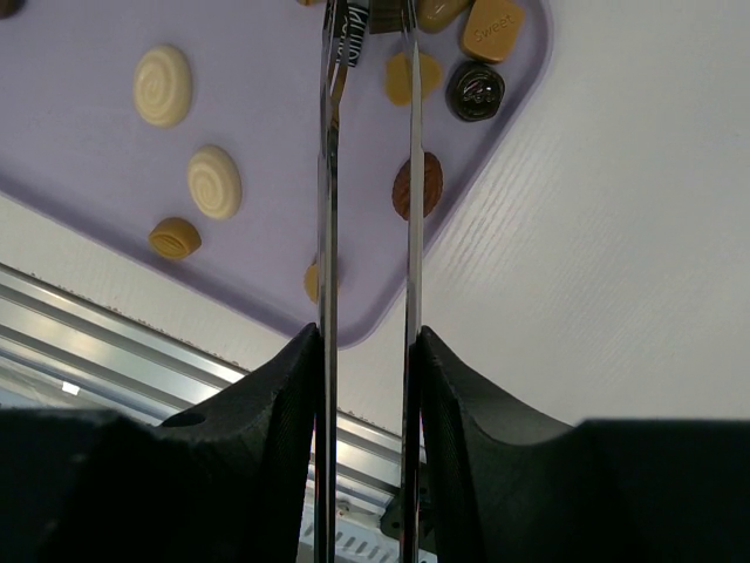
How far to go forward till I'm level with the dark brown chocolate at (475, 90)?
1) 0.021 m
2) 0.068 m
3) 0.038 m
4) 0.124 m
4
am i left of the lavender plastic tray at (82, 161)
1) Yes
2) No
2
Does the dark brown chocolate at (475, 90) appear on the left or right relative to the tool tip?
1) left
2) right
2
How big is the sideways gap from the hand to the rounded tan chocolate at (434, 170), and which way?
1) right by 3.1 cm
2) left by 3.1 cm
1
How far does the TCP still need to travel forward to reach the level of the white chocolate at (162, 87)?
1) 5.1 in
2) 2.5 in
1
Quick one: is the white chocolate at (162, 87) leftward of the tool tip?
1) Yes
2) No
1
